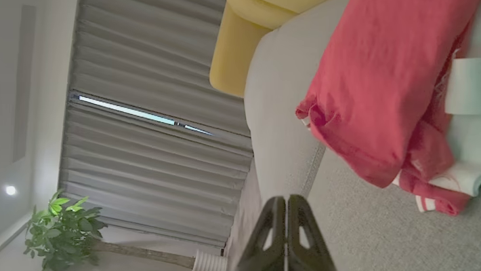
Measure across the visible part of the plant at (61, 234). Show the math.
Real span ≈ 73.8 cm
Endpoints: (25, 250), (98, 218)
Span in pixels = √((98 - 25)² + (250 - 218)²) = 80 px
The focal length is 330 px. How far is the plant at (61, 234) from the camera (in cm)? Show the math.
Depth = focal length · real span / span in pixels = 330 · 73.8 / 80 = 304.4 cm
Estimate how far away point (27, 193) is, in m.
3.630
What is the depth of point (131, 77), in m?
3.458
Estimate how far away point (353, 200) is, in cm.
28.8
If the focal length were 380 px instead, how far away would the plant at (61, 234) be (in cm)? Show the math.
Depth = focal length · real span / span in pixels = 380 · 73.8 / 80 = 350.6 cm
